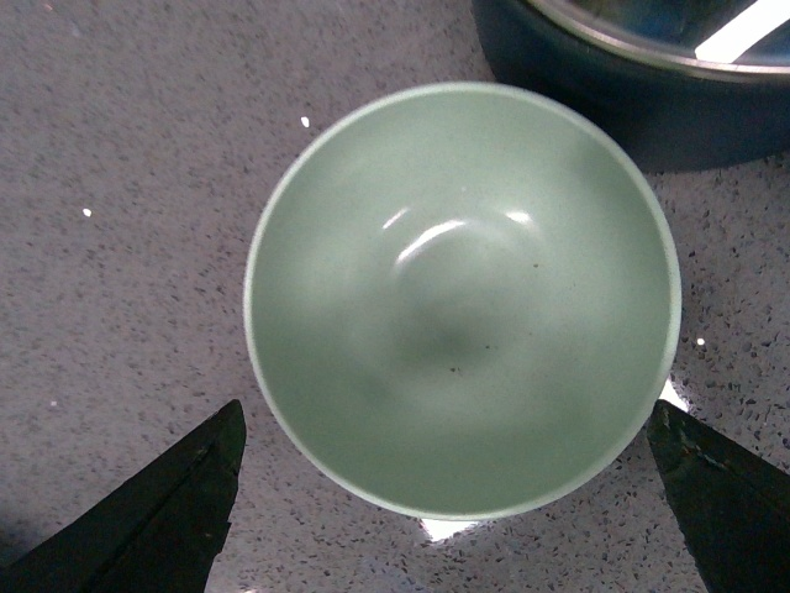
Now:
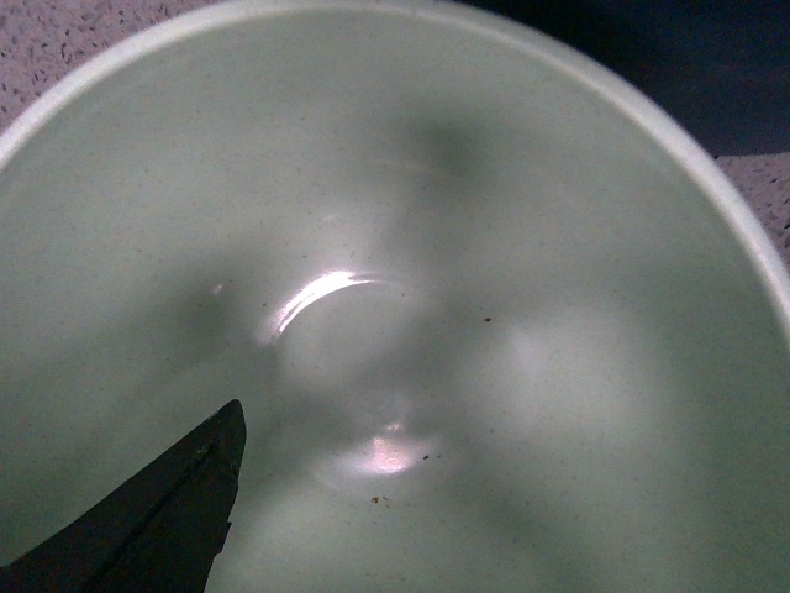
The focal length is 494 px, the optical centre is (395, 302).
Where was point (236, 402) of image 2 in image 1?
on the gripper
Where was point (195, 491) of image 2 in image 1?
on the gripper
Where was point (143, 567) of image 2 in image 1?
on the gripper
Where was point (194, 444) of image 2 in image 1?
on the gripper
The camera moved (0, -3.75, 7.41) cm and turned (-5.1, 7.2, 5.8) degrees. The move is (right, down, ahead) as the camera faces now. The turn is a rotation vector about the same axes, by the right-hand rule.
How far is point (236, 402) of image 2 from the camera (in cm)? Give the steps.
In image 1: it moves with the camera, so can't triangulate
Estimated depth ~ 10.2 cm
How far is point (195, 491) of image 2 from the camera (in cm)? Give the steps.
In image 1: it moves with the camera, so can't triangulate
Estimated depth ~ 8.0 cm
